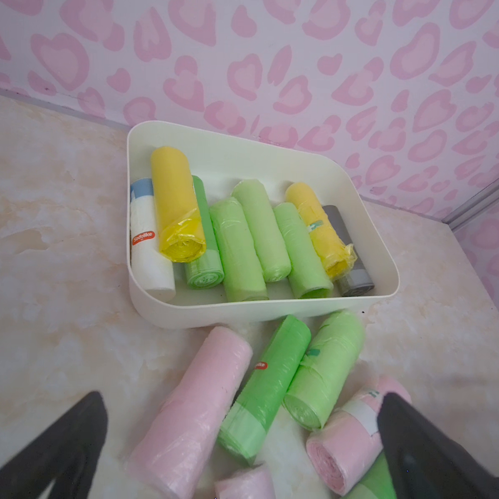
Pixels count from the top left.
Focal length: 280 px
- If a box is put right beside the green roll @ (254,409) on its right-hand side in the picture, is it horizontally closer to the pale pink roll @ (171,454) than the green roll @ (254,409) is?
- No
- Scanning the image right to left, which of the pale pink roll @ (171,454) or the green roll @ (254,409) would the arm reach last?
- The pale pink roll
